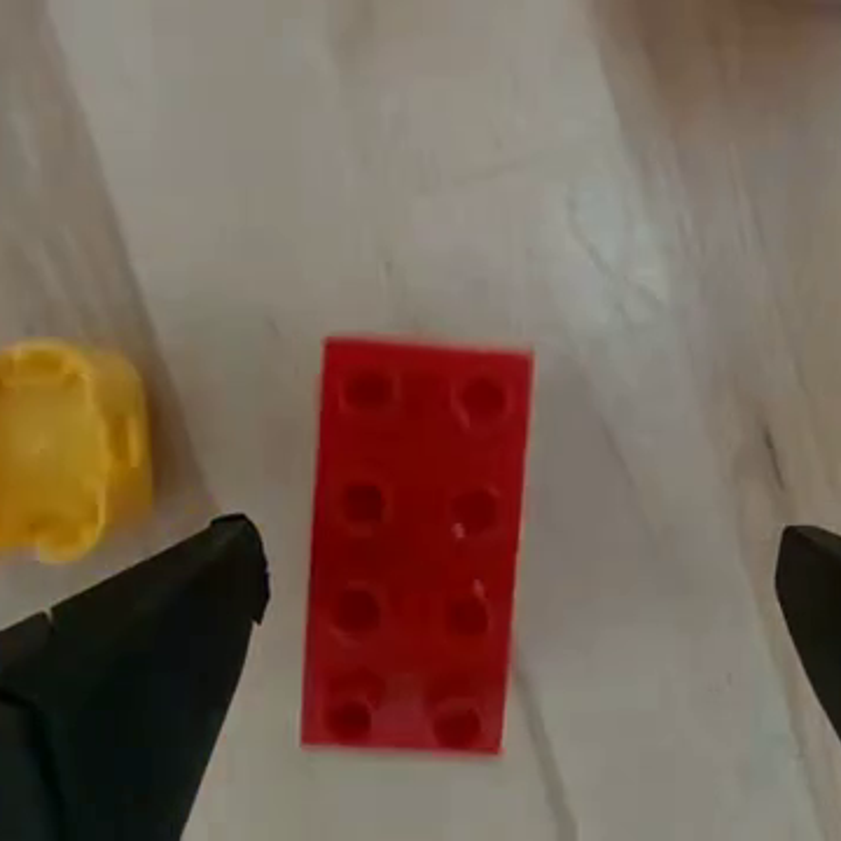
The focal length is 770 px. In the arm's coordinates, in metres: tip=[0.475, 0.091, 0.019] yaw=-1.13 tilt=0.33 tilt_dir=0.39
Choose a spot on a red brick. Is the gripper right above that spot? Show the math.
Red brick: at (414, 543)
Going straight down, the gripper lands at: (523, 549)
Gap right in the picture: about -0.016 m
Gap up in the picture: about 0.001 m
Picture right, in the arm's axes = (cos(yaw), sin(yaw)) = (cos(-1.13), sin(-1.13)) = (0.427, -0.904)
Picture up, in the arm's axes = (-sin(yaw), cos(yaw)) = (0.904, 0.427)
Move = gap right * picture right + gap up * picture up = -0.016 * (0.427, -0.904) + 0.001 * (0.904, 0.427) = (-0.006, 0.015) m
New position = tip + move = (0.475, 0.091) + (-0.006, 0.015) = (0.469, 0.106) m
Distance to move = sqrt((-0.006)^2 + 0.015^2) = 0.016 m
Lined up (within 0.02 m)? 0.016 < 0.02, so yes
